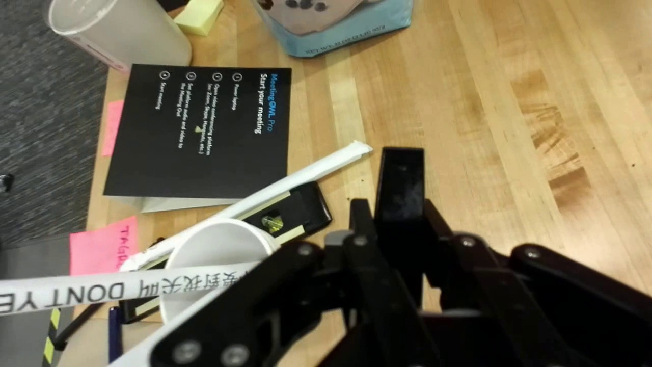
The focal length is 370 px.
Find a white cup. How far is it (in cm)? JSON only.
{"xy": [125, 31], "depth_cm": 38.3}
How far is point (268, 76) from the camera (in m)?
0.413
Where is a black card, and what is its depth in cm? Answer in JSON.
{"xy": [200, 148], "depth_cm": 37.7}
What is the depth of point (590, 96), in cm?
30.2
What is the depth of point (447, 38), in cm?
36.5
